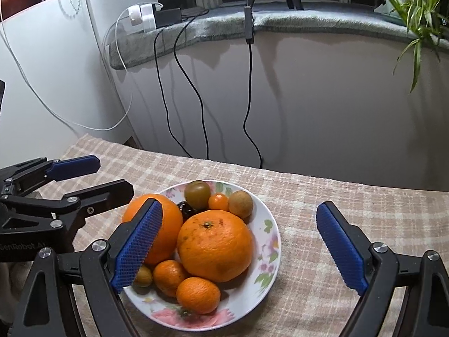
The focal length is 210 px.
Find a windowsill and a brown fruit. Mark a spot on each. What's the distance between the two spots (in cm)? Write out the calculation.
Windowsill: at (223, 23), depth ~ 35.1 cm
Brown fruit: at (241, 203), depth ~ 21.5 cm
Difference in the image plane ~ 28.7 cm
Depth difference = 35.1 - 21.5 = 13.6 cm
Straight-line distance = sqrt(difference in the image plane**2 + depth difference**2) = sqrt(28.7**2 + 13.6**2) = 31.8 cm
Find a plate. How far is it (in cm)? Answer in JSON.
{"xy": [245, 292], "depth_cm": 16.1}
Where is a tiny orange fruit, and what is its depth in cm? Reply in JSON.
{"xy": [198, 295], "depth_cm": 13.8}
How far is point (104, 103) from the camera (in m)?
0.55
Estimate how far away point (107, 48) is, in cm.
47.6
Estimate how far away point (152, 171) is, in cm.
33.5
